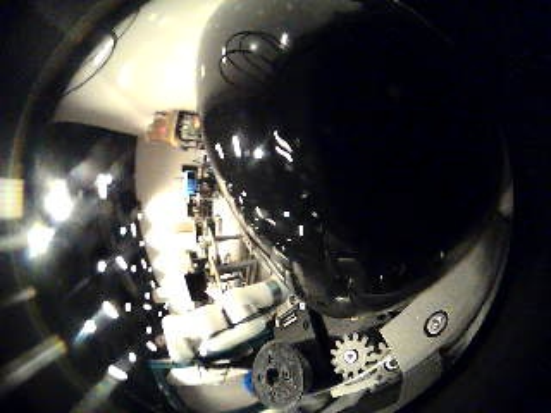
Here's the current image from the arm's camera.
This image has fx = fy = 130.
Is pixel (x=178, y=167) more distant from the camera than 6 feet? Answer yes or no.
Yes
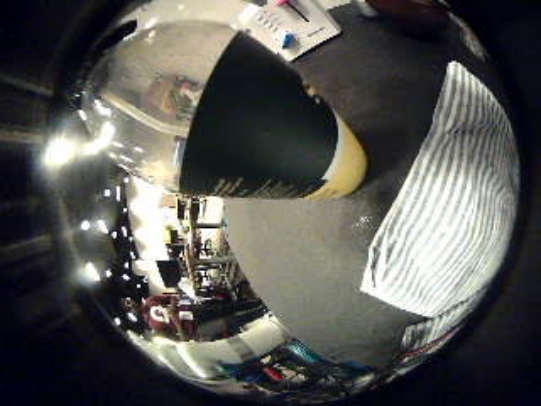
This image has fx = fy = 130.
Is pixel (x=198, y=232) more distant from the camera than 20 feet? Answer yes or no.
No
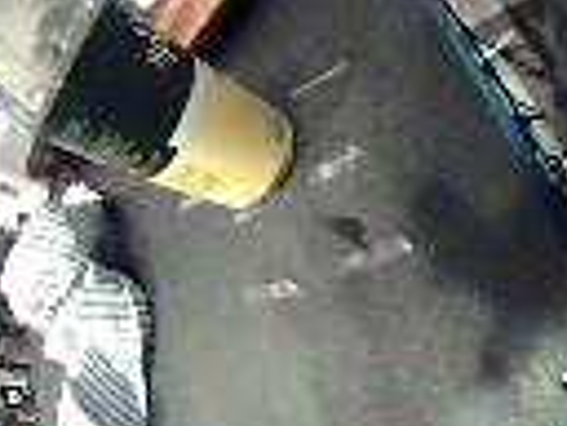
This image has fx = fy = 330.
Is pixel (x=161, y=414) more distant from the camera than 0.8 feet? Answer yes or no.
Yes
